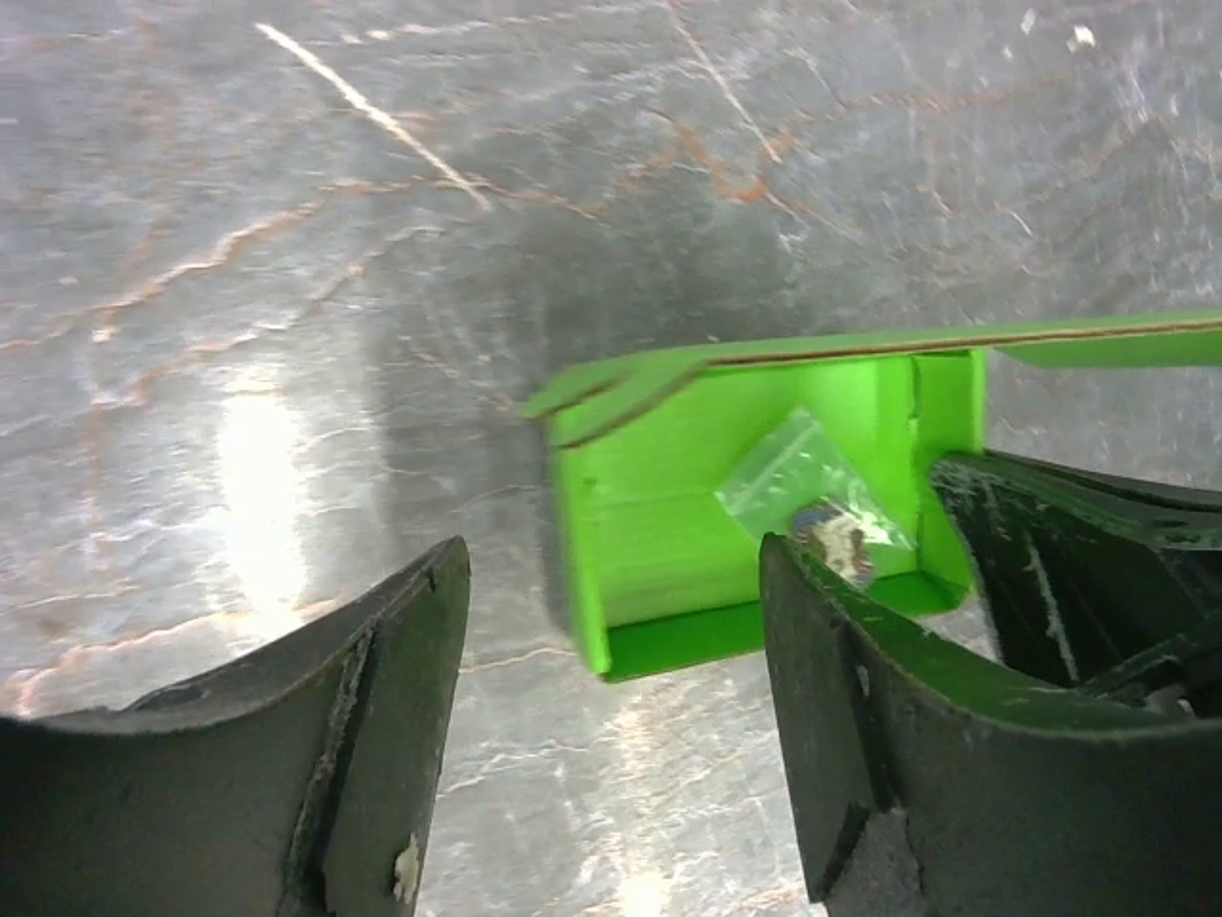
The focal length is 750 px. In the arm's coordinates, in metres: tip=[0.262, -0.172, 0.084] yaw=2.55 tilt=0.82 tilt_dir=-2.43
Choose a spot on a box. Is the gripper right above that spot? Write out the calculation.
Box: at (638, 486)
Spot straight below the gripper: (548, 508)
Error right in the picture ≈ 0.027 m
Error up in the picture ≈ 0.005 m
Picture right, in the arm's axes = (cos(yaw), sin(yaw)) = (cos(2.55), sin(2.55)) = (-0.830, 0.558)
Picture up, in the arm's axes = (-sin(yaw), cos(yaw)) = (-0.558, -0.830)
Move = error right × picture right + error up × picture up = 0.027 × (-0.830, 0.558) + 0.005 × (-0.558, -0.830) = (-0.025, 0.011) m
Goal = tip + move = (0.262, -0.172) + (-0.025, 0.011) = (0.237, -0.161) m
Length of the move = √((-0.025)² + 0.011²) = 0.027 m
Lined up (within 0.02 m)? 0.027 ≥ 0.02, so no
